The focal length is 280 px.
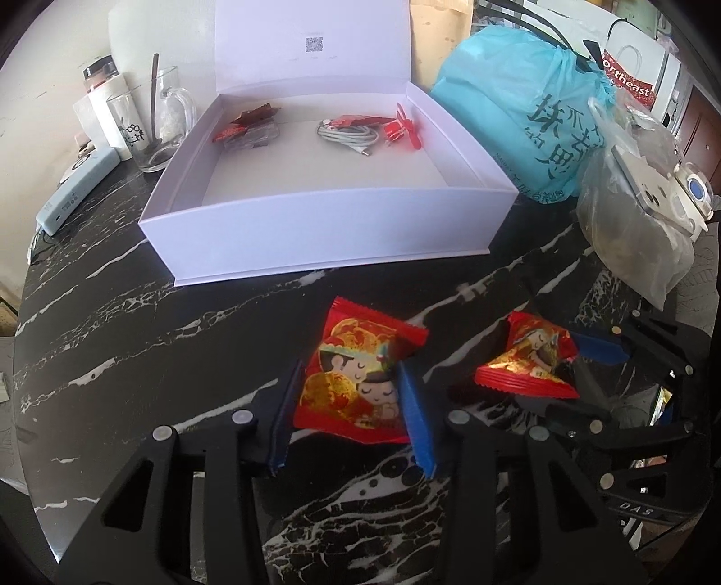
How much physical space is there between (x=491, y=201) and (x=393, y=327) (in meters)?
0.10

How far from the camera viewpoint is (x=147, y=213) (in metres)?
0.12

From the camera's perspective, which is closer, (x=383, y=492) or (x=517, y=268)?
(x=383, y=492)

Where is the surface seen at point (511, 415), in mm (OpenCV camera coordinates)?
(91, 72, 126)

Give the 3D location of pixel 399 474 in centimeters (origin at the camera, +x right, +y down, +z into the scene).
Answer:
(2.4, 9.0, 11.2)

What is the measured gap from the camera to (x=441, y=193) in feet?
0.44

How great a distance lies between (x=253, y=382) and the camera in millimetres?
134

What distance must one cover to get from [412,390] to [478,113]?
255 millimetres

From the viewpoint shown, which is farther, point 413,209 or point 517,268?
point 517,268

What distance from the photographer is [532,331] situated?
117 mm

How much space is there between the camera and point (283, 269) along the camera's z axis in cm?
16.9

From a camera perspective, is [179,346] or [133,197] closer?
[179,346]

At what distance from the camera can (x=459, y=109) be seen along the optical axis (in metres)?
0.23

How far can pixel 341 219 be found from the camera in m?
0.14

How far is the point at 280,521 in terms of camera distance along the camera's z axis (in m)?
0.10

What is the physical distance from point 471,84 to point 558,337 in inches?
8.85

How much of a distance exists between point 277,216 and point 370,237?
5.5cm
